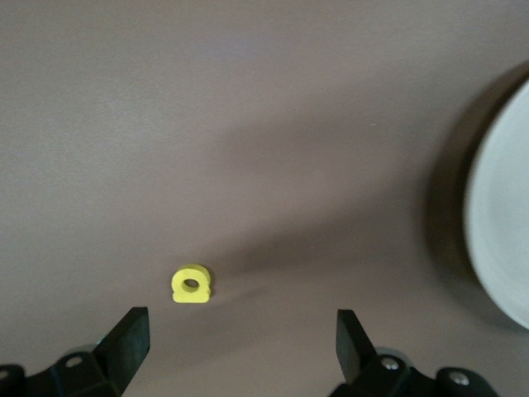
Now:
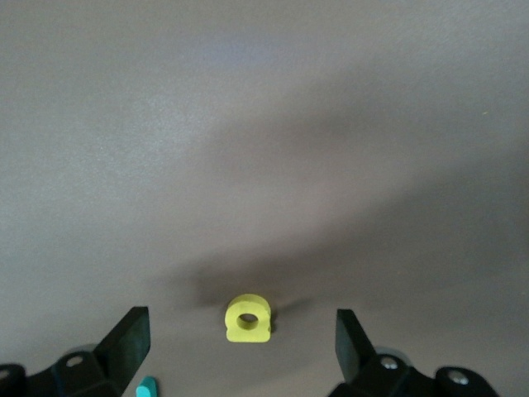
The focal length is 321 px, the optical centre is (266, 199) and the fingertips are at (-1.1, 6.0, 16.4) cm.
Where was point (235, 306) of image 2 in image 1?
[180, 273]
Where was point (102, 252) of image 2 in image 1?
[83, 240]
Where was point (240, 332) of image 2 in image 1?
[184, 294]
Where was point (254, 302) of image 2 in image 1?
[196, 270]
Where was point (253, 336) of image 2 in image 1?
[194, 297]
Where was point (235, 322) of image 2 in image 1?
[180, 285]
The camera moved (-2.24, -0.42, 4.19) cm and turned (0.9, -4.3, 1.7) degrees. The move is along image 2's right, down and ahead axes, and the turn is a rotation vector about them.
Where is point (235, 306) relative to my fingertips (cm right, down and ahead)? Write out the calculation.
Same point in image 1: (180, 273)
Lens distortion: small
With the camera's turn undone = (180, 273) rotated by (-0.9, 4.3, -1.7) degrees = (207, 279)
Disparity in x = 207 - 235 = -28 px
Pixels from centre = 207 - 266 = -59 px
Depth = (focal length * move right - pixels from centre * move ahead) / disparity = (321 * (-2.24) - (-59) * 4.19) / (-28) = (-719.04 - (-247.21)) / (-28) = -471.83 / (-28) = 16.9 cm
Right of the camera = (x - centre x) * depth / focal length = (235 - 266) * 16.9 / 321 = -1.6 cm
Down from the camera = (y - centre y) * depth / focal length = (306 - 199) * 16.9 / 321 = 5.6 cm
From the fingertips = (right, down, depth) - fingertips = (-1.6, 5.6, 16.9) - (-1.1, 6.0, 16.4) = (-0.5, -0.4, 0.5) cm
Is that point where the fingertips would close? maybe
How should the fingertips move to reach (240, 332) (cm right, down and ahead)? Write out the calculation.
Same point in image 1: (184, 294)
Lens distortion: small
With the camera's turn undone = (184, 294) rotated by (-0.9, 4.3, -1.7) degrees = (212, 300)
Disparity in y = 300 - 332 = -32 px
Pixels from centre = 300 - 199 = 101 px
Depth = (focal length * move down - pixels from centre * move ahead) / disparity = (321 * (-0.42) - 101 * 4.19) / (-32) = (-134.82 - 423.19) / (-32) = -558.01 / (-32) = 17.4 cm
Right of the camera = (x - centre x) * depth / focal length = (240 - 266) * 17.4 / 321 = -1.4 cm
Down from the camera = (y - centre y) * depth / focal length = (332 - 199) * 17.4 / 321 = 7.2 cm
From the fingertips = (right, down, depth) - fingertips = (-1.4, 7.2, 17.4) - (-1.1, 6.0, 16.4) = (-0.3, 1.2, 1.0) cm
Is that point where the fingertips would close? maybe
